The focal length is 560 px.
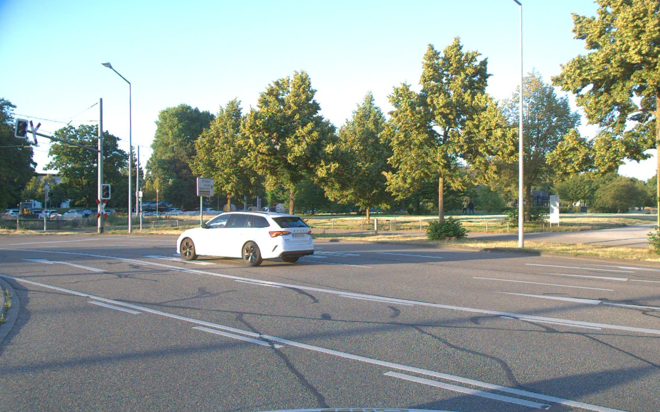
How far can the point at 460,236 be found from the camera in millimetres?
26961

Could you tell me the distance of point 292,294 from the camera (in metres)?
10.0

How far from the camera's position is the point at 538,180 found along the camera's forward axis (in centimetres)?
3171

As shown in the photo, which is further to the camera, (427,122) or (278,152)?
(278,152)

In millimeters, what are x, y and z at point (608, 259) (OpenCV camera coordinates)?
(9087, 1788, 18487)

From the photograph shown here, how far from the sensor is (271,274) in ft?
42.9

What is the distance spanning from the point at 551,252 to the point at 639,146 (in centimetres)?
510

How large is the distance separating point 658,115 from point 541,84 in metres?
13.4

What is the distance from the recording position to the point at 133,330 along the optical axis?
6.92 metres

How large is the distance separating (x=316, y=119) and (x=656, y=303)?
25.7 metres

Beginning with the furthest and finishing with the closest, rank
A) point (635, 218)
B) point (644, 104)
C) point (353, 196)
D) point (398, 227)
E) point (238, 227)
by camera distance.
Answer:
point (635, 218) > point (353, 196) > point (398, 227) > point (644, 104) > point (238, 227)

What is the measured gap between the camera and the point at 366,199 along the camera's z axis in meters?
38.9

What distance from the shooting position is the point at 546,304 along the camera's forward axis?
9286 millimetres

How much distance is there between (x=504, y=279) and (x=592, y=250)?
32.2ft

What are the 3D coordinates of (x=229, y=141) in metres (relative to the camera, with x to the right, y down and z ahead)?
(-8.68, -4.78, 45.28)

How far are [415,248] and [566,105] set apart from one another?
14.8 m

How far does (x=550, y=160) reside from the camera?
70.7 feet

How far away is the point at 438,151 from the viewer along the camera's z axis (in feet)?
84.3

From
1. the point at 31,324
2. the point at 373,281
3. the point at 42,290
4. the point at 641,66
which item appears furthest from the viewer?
the point at 641,66

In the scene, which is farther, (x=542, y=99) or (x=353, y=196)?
(x=353, y=196)

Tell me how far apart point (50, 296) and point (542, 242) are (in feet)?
69.2

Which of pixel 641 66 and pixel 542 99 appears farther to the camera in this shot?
pixel 542 99

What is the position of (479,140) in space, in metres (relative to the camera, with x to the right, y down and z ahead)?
(6.94, -2.86, 26.74)
